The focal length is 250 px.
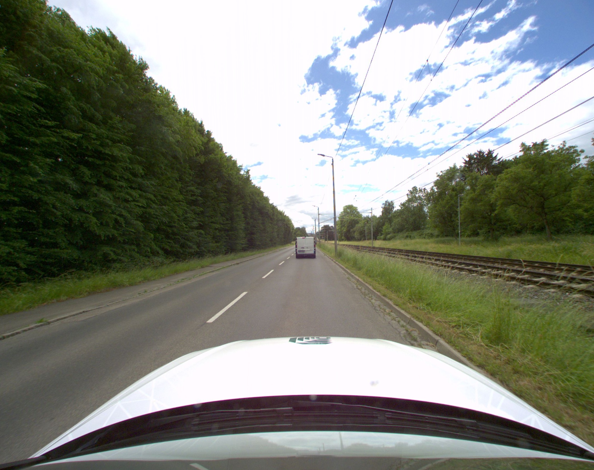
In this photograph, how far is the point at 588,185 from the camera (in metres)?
17.3

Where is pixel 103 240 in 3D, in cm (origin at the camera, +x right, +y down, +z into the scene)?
(-892, 27, 1214)

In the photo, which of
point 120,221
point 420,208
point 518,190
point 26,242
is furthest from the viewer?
point 420,208

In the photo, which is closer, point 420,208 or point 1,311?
point 1,311

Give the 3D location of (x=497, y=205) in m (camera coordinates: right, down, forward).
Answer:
(22.85, -3.32, 28.15)

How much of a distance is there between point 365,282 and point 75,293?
951 centimetres

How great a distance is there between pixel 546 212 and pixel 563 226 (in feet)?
59.0

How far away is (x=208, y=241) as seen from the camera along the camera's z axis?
81.0 feet

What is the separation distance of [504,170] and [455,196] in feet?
45.4

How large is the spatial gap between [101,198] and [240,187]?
866 inches

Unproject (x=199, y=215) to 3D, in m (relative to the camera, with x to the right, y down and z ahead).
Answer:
(-8.46, -1.70, 22.61)

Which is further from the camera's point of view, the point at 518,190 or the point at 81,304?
the point at 518,190

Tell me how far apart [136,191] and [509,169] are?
1193 inches

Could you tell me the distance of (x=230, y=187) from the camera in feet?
92.5

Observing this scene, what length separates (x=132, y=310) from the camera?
6041mm

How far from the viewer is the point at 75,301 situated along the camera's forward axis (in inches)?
305

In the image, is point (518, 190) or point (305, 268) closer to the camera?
point (305, 268)

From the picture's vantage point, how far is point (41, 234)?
32.9ft

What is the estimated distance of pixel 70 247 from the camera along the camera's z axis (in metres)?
10.6

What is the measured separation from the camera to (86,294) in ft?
28.2

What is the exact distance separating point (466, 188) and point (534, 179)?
1630 centimetres

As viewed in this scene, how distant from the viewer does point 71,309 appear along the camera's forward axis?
678 cm

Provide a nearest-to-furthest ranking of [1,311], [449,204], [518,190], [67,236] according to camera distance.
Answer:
[1,311] < [67,236] < [518,190] < [449,204]
